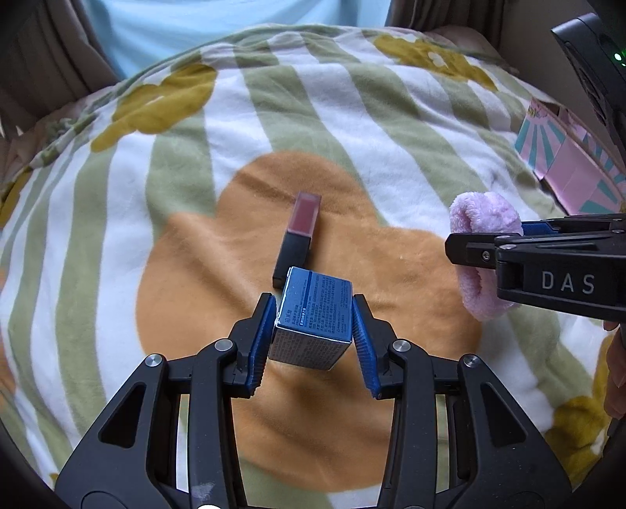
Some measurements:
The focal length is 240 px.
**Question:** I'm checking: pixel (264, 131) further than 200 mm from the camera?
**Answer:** Yes.

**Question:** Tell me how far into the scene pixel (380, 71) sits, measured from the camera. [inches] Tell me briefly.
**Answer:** Pixel (380, 71) sits 11.0 in from the camera.

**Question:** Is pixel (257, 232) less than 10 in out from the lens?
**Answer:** Yes.

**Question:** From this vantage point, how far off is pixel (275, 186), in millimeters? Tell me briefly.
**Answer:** The distance between the lens and pixel (275, 186) is 216 mm.

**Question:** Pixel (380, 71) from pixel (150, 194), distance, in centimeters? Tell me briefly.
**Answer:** As the crow flies, pixel (380, 71) to pixel (150, 194) is 33.9 cm.

